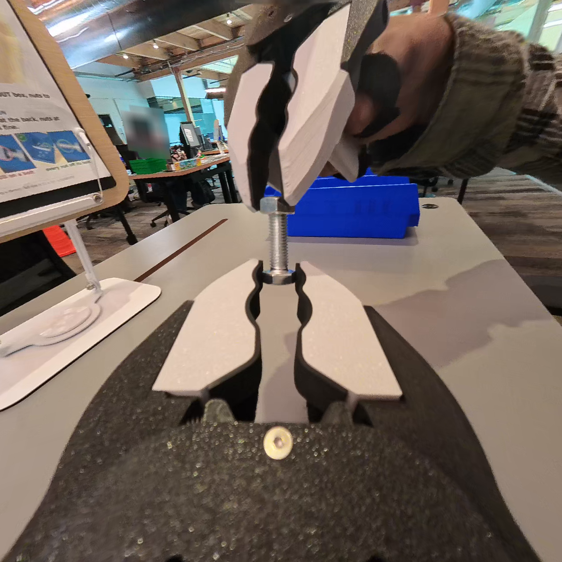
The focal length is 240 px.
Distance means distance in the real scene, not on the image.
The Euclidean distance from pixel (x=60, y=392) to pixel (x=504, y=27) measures 690.6 cm.
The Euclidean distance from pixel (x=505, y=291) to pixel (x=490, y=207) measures 283.4 cm.
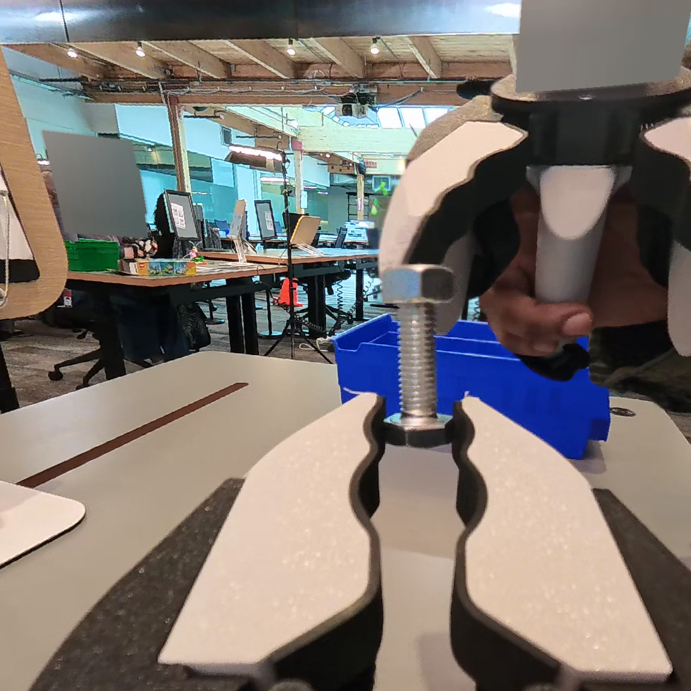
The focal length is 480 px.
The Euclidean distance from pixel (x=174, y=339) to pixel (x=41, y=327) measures 249.1 cm.
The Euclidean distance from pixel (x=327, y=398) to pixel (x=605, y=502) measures 58.8 cm.
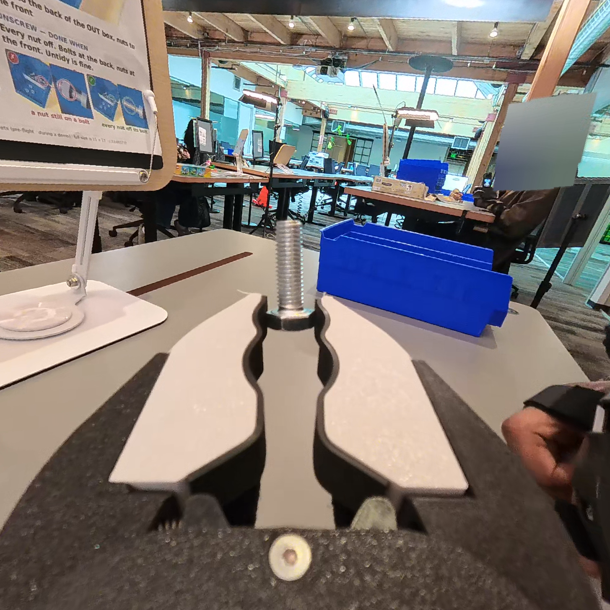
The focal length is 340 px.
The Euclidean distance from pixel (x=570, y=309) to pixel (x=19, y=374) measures 431.1 cm.
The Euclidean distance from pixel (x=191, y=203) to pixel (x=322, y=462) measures 303.5 cm.
